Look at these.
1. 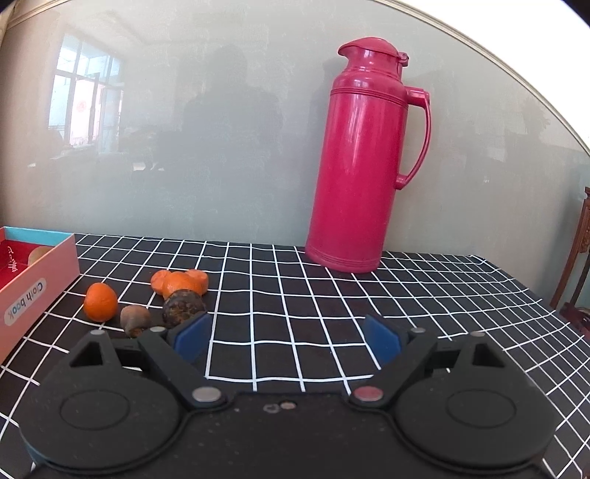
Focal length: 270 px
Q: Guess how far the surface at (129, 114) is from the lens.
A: 39.6 cm
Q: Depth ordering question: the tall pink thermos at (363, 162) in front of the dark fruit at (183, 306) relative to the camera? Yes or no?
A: No
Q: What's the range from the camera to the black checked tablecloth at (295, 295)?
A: 34.4 cm
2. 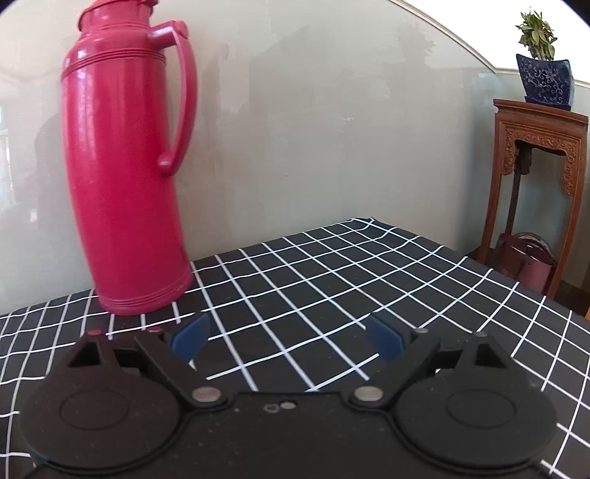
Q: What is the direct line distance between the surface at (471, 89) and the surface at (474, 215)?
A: 47.6 cm
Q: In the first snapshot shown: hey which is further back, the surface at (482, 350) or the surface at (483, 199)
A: The surface at (483, 199)
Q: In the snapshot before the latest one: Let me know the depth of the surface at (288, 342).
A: 25.8 cm
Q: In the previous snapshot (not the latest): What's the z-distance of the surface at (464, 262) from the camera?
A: 54.7 cm
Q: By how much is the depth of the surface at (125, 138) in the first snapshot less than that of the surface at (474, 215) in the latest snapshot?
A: 46.3 cm
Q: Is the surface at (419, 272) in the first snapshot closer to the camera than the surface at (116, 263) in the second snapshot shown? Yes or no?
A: No
